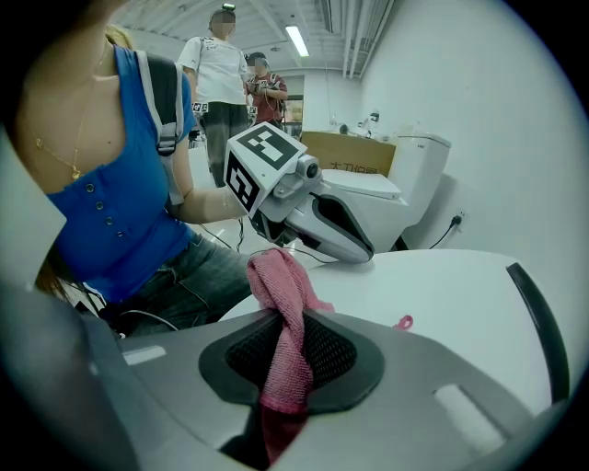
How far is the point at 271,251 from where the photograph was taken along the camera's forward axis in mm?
120

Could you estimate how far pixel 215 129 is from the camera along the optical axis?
0.585m

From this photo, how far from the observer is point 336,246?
146 mm

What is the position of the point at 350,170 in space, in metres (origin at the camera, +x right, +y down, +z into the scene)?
(0.406, -0.494, 0.932)

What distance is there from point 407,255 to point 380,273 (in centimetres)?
6.4

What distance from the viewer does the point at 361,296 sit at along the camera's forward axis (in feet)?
0.430

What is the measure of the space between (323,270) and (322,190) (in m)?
0.101

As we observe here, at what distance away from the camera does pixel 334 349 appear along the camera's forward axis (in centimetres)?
6.3

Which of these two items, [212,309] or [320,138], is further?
[320,138]

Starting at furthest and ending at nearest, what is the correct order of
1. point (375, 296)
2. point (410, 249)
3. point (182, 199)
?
1. point (410, 249)
2. point (182, 199)
3. point (375, 296)

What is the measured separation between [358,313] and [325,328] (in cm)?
6.3

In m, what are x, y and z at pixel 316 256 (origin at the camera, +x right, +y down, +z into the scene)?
(0.128, 0.117, 0.844)

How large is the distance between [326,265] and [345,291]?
42 mm

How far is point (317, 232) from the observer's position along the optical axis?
5.77 inches

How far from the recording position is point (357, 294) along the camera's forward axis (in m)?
0.133

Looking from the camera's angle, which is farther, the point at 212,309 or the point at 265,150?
the point at 212,309

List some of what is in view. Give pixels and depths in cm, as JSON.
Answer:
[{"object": "cloth", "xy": [281, 286], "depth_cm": 10.3}]

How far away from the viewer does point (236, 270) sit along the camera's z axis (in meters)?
0.315
